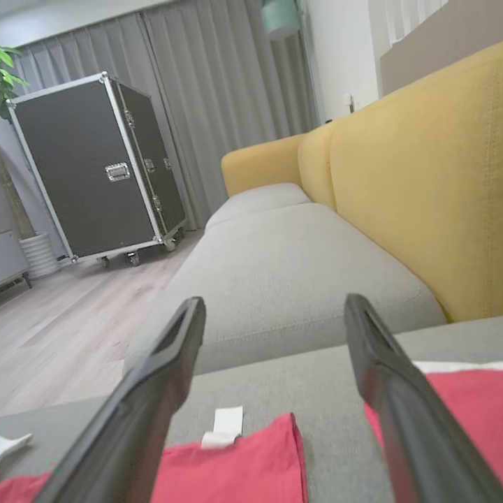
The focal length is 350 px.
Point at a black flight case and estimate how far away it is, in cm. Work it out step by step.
Pixel: (96, 168)
Endpoints: (73, 81), (130, 261)
Span in pixels = sqrt((130 - 73)^2 + (261 - 81)^2) = 189 px
True span ≈ 125.4 cm
Distance = focal length * true span / span in pixels = 350 * 125.4 / 189 = 232.2 cm
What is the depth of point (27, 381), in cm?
128.5
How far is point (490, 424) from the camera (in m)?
0.207
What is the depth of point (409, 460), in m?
0.065
